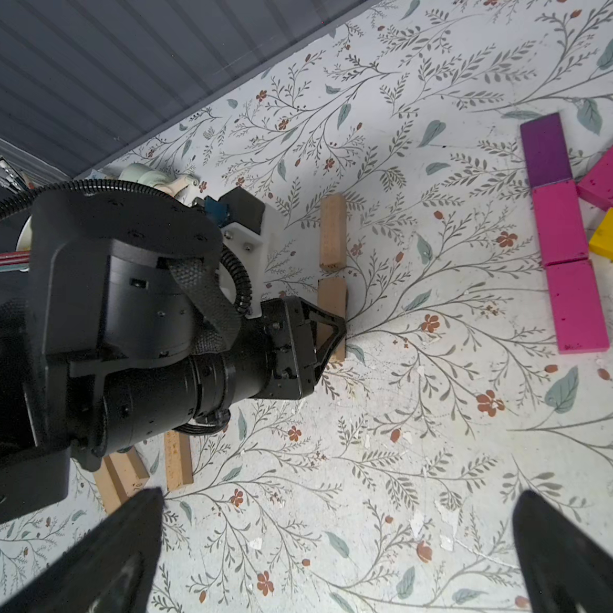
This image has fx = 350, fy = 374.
Give the depth of the stamped block at (x=557, y=202) relative to the camera. Reply in plain English.
Answer:
The estimated depth of the stamped block at (x=557, y=202) from the camera is 27 centimeters.
How long is it, the stamped block at (x=557, y=202)? Reply in plain English.
Answer:
Judging from the image, the stamped block at (x=557, y=202) is about 6 centimeters long.
